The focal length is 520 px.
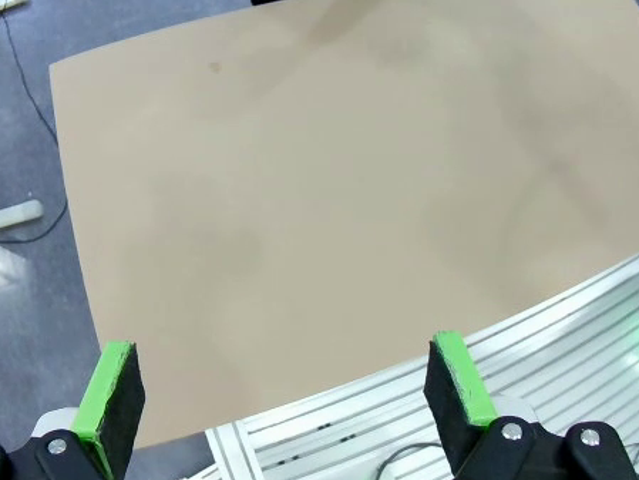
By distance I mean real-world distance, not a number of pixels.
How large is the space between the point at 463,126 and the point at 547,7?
0.374 metres

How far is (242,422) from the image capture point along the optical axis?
0.741m

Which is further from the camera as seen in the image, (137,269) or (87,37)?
(87,37)

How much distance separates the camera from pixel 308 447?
74.0cm

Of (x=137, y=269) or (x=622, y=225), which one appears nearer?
(x=137, y=269)

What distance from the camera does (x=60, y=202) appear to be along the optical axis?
155.8 centimetres

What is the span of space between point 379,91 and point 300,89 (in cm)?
12.1

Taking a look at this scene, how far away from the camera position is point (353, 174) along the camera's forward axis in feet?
2.378

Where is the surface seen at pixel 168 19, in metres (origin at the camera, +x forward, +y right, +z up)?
(1.817, -0.580, 0.855)

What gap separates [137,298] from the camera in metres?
0.640

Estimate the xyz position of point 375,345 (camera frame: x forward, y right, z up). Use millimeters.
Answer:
(658, 73, -136)

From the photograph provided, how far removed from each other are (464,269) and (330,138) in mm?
267

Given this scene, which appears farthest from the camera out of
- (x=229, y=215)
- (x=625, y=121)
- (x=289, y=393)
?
(x=625, y=121)

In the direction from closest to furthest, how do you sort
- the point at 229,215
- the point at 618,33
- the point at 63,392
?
1. the point at 229,215
2. the point at 618,33
3. the point at 63,392

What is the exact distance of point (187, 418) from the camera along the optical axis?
603mm

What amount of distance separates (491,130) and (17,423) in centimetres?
151.4

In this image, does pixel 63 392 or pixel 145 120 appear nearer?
pixel 145 120

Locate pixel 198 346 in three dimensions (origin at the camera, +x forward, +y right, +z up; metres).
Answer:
(0.632, -0.151, -0.136)

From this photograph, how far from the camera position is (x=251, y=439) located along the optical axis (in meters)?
0.736

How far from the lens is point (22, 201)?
1543mm

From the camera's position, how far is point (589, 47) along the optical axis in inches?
33.89

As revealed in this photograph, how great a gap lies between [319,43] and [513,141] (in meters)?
0.347

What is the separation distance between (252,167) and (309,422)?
1.274ft
